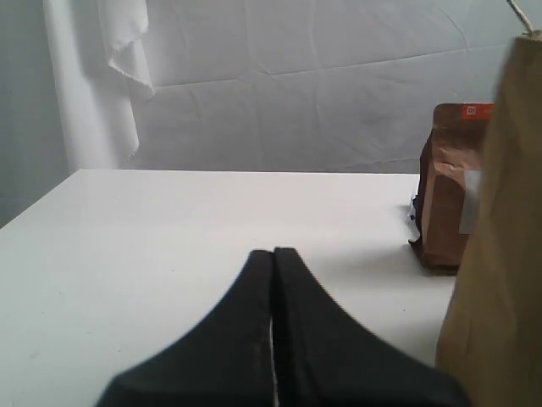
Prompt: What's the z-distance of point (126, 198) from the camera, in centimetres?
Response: About 62.3 cm

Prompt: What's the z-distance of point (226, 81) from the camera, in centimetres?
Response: About 87.9 cm

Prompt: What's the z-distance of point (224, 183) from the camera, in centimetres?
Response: About 65.7 cm

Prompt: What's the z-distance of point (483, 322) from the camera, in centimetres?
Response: About 24.3 cm

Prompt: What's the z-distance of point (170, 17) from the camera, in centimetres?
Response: About 82.8 cm

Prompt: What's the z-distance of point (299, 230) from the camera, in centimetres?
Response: About 52.3 cm

